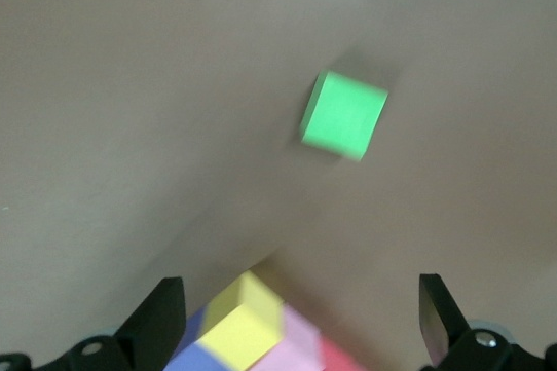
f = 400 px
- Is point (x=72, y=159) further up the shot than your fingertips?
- yes
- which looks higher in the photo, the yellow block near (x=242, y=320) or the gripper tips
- the gripper tips
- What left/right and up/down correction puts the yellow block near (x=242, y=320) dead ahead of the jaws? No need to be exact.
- 7 cm left, 15 cm down
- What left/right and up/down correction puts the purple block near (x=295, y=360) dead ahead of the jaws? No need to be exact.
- 2 cm left, 21 cm down
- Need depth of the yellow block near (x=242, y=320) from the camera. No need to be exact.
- about 40 cm
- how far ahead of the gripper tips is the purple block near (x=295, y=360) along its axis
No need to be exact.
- about 24 cm
